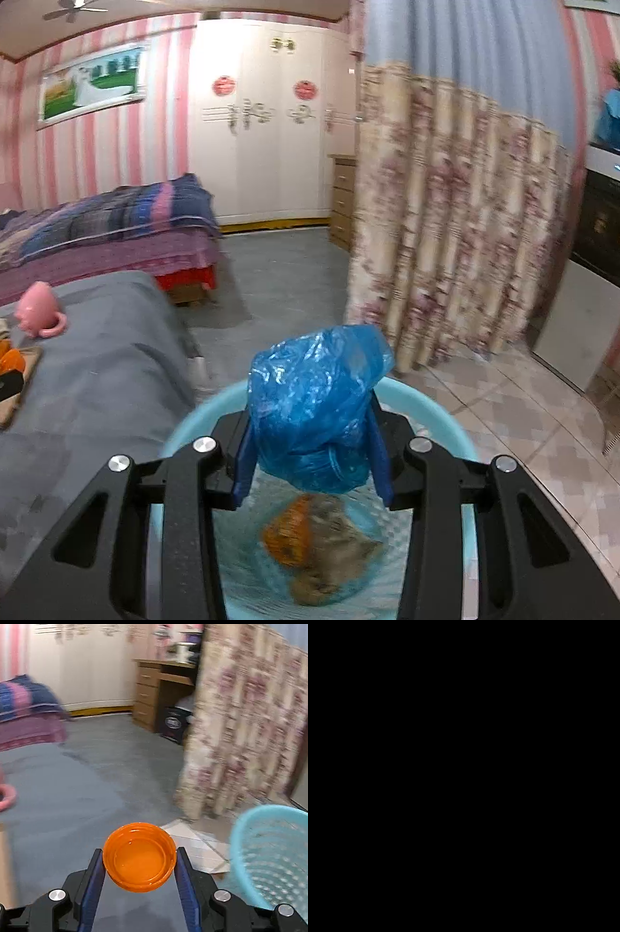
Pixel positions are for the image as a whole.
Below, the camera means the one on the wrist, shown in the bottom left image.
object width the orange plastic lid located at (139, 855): 0.038 m.
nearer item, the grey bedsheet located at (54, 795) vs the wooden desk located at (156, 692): The grey bedsheet.
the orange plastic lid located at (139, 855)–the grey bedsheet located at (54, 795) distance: 0.228 m.
